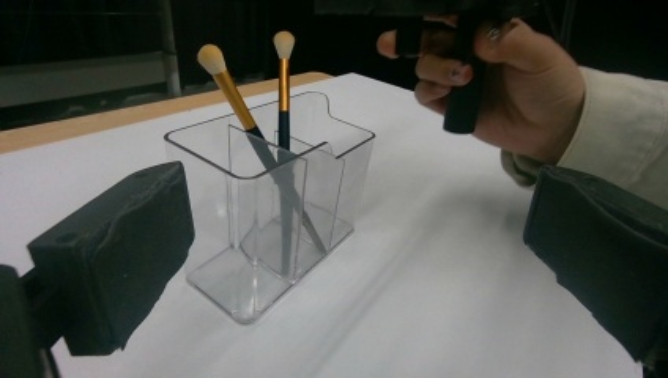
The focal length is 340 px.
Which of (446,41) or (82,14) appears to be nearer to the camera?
(446,41)

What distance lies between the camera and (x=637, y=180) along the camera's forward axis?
0.248 m

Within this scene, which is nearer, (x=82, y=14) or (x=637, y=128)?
(x=637, y=128)

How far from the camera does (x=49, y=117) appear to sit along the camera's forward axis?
5.327ft

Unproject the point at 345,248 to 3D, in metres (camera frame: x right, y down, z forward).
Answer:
(0.009, 0.046, 0.269)

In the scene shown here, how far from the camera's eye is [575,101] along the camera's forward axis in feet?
0.797

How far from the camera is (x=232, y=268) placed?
0.179 m

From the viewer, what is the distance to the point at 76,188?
287mm

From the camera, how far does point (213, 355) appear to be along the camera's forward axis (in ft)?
0.595

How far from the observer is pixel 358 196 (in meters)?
0.260

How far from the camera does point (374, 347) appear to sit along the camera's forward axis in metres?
0.198

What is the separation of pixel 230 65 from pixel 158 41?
971 millimetres

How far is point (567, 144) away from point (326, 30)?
4.195 feet

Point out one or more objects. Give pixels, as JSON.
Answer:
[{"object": "clear acrylic holder", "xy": [271, 213]}]

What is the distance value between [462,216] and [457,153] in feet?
0.497

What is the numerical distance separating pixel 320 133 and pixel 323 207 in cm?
7.4

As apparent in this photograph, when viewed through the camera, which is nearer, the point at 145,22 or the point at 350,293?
the point at 350,293

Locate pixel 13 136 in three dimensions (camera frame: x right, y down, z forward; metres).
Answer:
(-0.356, -0.059, 0.377)
